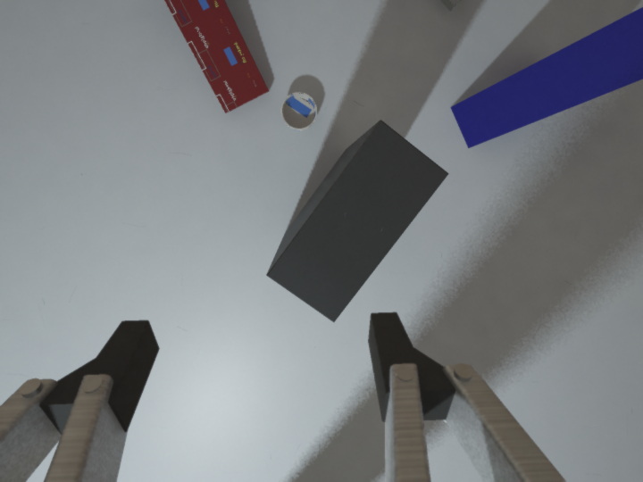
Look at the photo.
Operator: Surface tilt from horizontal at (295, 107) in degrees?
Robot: 0°
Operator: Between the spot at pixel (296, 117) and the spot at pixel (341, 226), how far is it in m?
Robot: 0.23 m
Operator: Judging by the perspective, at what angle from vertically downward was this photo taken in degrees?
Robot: 9°
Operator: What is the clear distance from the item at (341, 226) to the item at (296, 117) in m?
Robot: 0.04 m
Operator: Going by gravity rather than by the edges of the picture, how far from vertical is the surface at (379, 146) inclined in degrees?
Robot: 90°
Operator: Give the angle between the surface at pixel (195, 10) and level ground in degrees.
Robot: 11°
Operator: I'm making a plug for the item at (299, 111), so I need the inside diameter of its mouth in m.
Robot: 0.03 m
